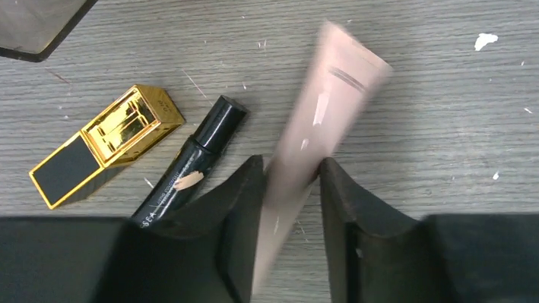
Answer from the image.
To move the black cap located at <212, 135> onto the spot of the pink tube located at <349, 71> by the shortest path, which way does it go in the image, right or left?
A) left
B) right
B
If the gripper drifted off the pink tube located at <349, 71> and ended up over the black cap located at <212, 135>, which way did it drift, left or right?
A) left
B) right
A
